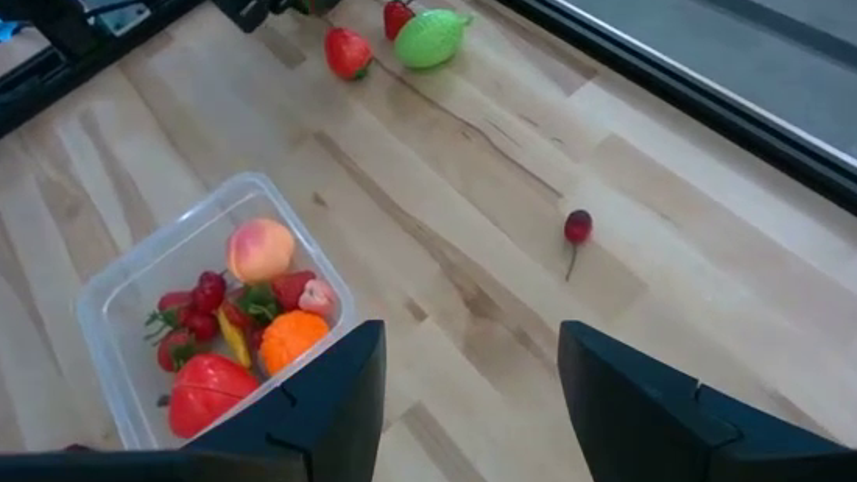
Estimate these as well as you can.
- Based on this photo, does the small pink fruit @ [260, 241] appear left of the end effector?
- yep
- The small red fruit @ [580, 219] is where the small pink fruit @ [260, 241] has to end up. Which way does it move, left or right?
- right
